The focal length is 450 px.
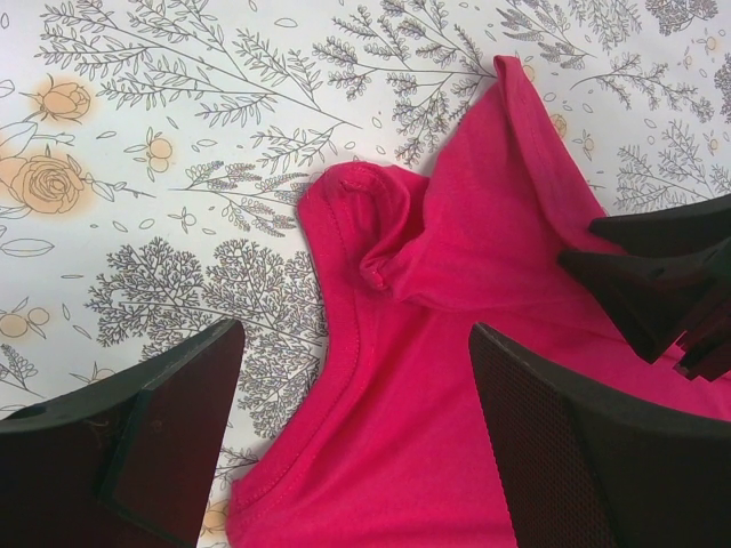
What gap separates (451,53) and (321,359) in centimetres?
19.2

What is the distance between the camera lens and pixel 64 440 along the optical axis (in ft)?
0.20

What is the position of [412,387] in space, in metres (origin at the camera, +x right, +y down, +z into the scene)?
(0.033, 0.064, 0.260)

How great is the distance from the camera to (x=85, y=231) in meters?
0.21

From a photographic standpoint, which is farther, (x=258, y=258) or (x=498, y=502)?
(x=498, y=502)

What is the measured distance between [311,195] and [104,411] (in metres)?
0.17

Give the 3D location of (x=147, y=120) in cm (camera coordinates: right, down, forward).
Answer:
(-10.1, -7.6, 21.5)

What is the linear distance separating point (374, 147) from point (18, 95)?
17.0cm

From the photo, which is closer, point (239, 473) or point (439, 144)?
point (239, 473)

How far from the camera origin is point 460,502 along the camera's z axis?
280 millimetres

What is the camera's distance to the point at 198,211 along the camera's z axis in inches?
8.85

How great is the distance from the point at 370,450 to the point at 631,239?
196 millimetres

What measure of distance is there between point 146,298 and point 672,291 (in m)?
0.26

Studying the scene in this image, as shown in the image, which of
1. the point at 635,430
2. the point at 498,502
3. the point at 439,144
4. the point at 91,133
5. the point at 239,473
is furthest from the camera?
the point at 498,502

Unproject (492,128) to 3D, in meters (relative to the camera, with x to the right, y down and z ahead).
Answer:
(0.081, -0.089, 0.265)

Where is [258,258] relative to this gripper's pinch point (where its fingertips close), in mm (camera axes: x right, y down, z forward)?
(-50, -28, 86)

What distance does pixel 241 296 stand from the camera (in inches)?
9.20

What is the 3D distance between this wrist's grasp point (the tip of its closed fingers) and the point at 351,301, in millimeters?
95

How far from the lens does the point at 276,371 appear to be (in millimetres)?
242

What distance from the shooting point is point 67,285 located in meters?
0.21

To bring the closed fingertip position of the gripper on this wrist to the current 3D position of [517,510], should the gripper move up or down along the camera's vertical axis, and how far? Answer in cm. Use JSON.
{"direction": "down", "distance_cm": 3.7}

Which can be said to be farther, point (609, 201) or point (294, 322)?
point (609, 201)

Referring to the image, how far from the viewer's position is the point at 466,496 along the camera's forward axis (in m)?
0.28

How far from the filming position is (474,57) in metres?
0.27

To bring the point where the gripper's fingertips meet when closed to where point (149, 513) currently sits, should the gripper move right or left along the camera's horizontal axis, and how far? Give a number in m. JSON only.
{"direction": "left", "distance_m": 0.039}

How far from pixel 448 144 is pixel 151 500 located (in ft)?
0.75

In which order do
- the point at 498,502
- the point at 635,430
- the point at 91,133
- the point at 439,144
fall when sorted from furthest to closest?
the point at 498,502 → the point at 439,144 → the point at 91,133 → the point at 635,430
